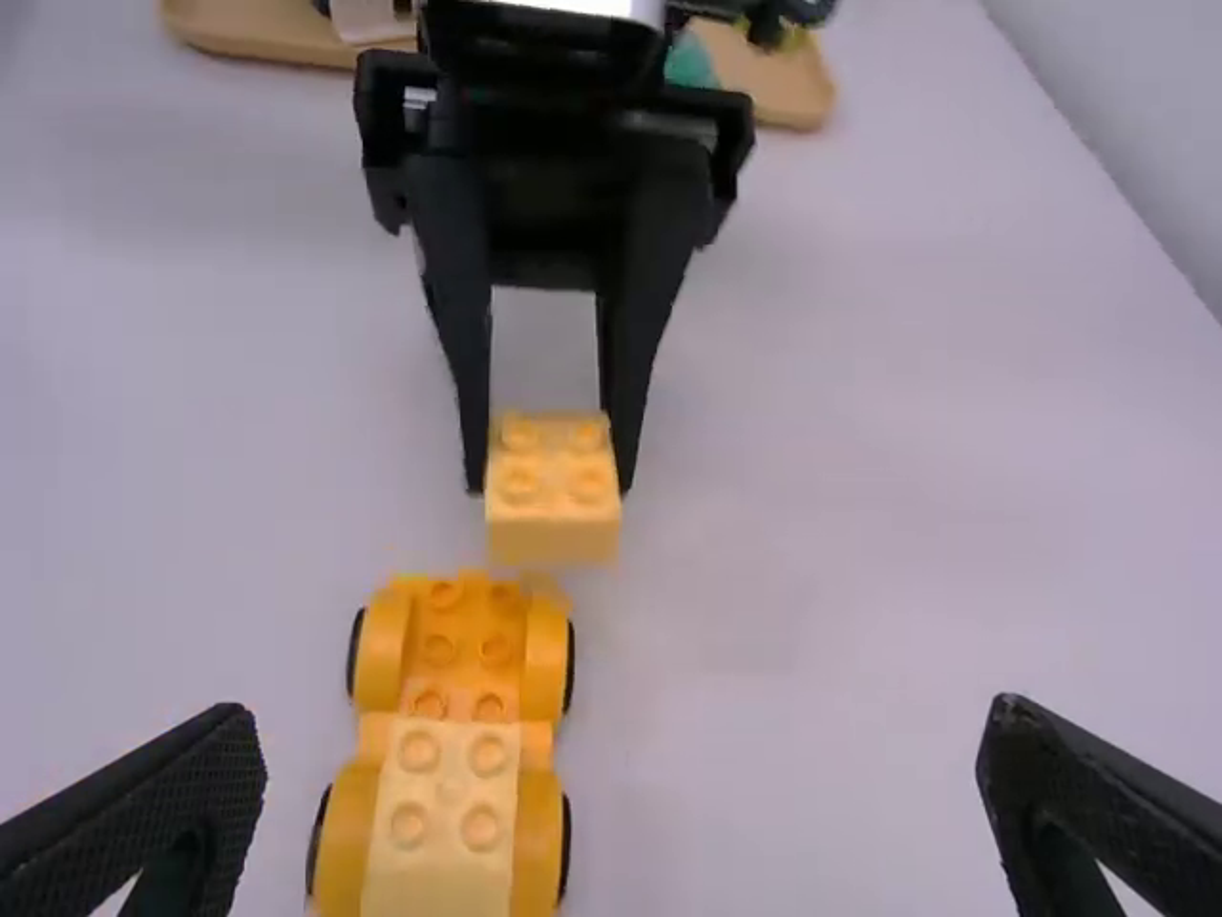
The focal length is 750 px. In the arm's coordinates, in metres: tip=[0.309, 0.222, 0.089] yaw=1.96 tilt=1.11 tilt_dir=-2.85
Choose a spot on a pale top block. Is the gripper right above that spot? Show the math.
Pale top block: at (445, 810)
Going straight down, the gripper lands at: (537, 868)
Error right in the picture ≈ -0.022 m
Error up in the picture ≈ 0.010 m
Picture right, in the arm's axes = (cos(yaw), sin(yaw)) = (cos(1.96), sin(1.96)) = (-0.379, 0.925)
Picture up, in the arm's axes = (-sin(yaw), cos(yaw)) = (-0.925, -0.379)
Move = error right × picture right + error up × picture up = -0.022 × (-0.379, 0.925) + 0.010 × (-0.925, -0.379) = (-0.001, -0.024) m
Goal = tip + move = (0.309, 0.222) + (-0.001, -0.024) = (0.308, 0.198) m
Length of the move = √((-0.001)² + (-0.024)²) = 0.024 m
Lined up (within 0.02 m)? 0.024 ≥ 0.02, so no
